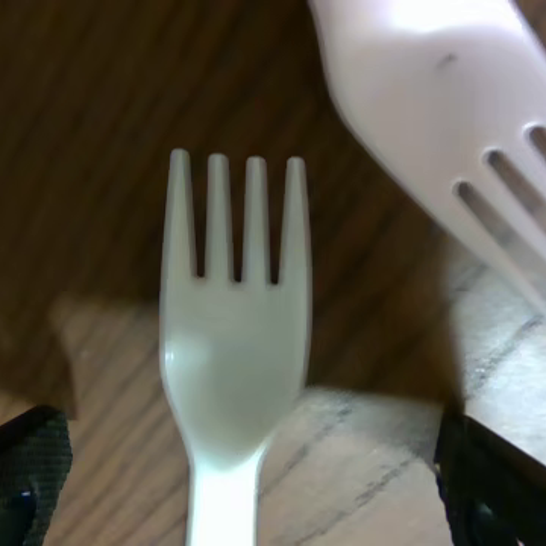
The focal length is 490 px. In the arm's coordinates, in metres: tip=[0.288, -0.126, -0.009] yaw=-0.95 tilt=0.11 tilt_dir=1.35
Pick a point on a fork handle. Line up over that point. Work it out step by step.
Fork handle: at (222, 486)
Spot straight below the gripper: (251, 436)
Gap right in the image ≈ -0.007 m
Gap up in the image ≈ -0.013 m
Image right, in the arm's axes = (cos(yaw), sin(yaw)) = (cos(-0.95), sin(-0.95)) = (0.582, -0.813)
Image up, in the arm's axes = (-sin(yaw), cos(yaw)) = (0.813, 0.582)
Move = gap right × image right + gap up × image up = -0.007 × (0.582, -0.813) + (-0.013) × (0.813, 0.582) = (-0.015, -0.002) m
Target = tip + move = (0.288, -0.126) + (-0.015, -0.002) = (0.273, -0.128) m
Distance to move = √((-0.015)² + (-0.002)²) = 0.015 m
Lined up before the move (within 0.02 m)? 0.015 < 0.02, so yes
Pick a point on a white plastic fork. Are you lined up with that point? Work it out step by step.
White plastic fork: at (445, 81)
Spot straight below the gripper: (251, 436)
Gap right in the image ≈ 0.028 m
Gap up in the image ≈ 0.067 m
Image right, in the arm's axes = (cos(yaw), sin(yaw)) = (cos(-0.95), sin(-0.95)) = (0.582, -0.813)
Image up, in the arm's axes = (-sin(yaw), cos(yaw)) = (0.813, 0.582)
Move = gap right × image right + gap up × image up = 0.028 × (0.582, -0.813) + 0.067 × (0.813, 0.582) = (0.071, 0.016) m
Target = tip + move = (0.288, -0.126) + (0.071, 0.016) = (0.359, -0.110) m
Distance to move = √(0.071² + 0.016²) = 0.073 m
Lined up (within 0.02 m)? 0.073 ≥ 0.02, so no
